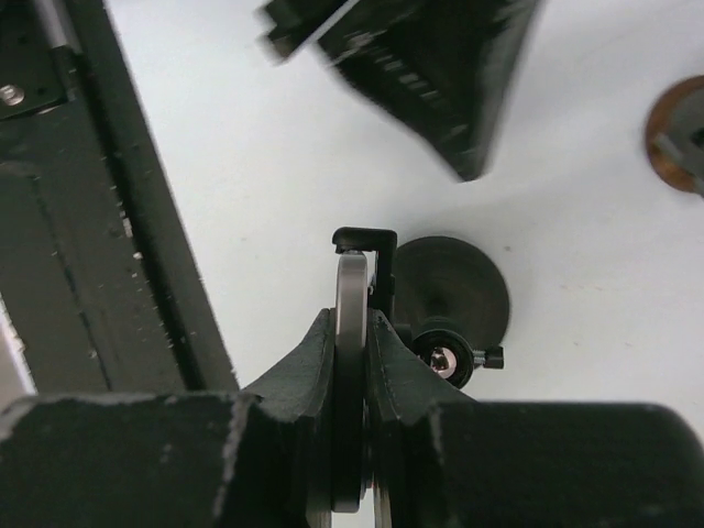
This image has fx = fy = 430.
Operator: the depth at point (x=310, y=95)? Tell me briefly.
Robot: Maybe 344 millimeters.
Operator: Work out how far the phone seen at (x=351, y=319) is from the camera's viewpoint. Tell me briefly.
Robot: 113 millimeters, roughly.
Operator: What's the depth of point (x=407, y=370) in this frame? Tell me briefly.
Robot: The depth is 90 millimeters.
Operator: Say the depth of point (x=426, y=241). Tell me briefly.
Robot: It's roughly 344 millimeters from the lens.
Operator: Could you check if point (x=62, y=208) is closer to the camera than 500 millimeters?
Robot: yes
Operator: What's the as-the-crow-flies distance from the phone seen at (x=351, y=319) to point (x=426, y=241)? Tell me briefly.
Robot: About 241 millimeters.
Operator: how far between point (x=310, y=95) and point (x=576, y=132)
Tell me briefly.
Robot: Roughly 218 millimeters in a straight line.
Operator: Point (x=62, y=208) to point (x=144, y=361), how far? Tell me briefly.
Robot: Approximately 140 millimeters.
